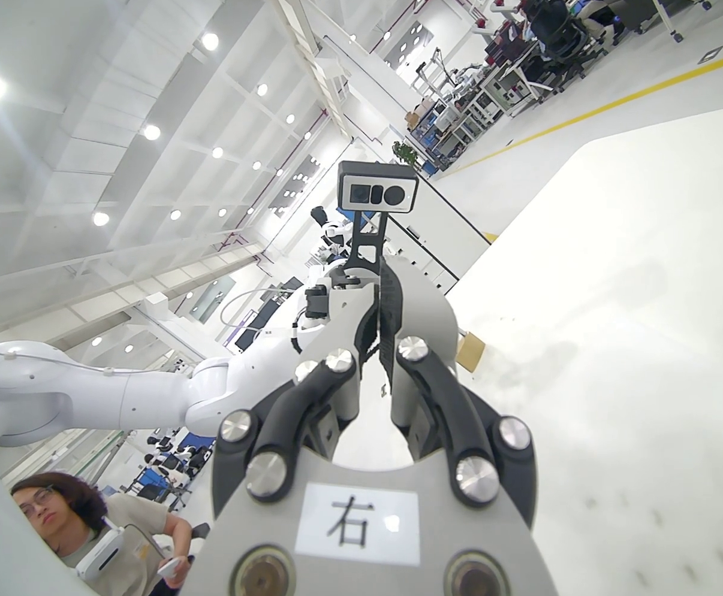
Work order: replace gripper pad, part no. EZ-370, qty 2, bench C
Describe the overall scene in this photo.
A grey and black robot gripper points into a large, bright indoor workspace with a high white ceiling. A white robot arm is on the left, a person wearing glasses sits at the lower left, and a broad white surface fills the right side. Desks, chairs and equipment can be seen in the background.
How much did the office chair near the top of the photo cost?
Can't tell from the photo
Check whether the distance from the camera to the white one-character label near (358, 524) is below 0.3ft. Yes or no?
Yes
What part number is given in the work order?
EZ-370
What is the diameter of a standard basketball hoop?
A standard basketball hoop is 18 inches (about 46 cm) in diameter.
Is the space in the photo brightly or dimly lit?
It is brightly lit, with many round lights on the ceiling.
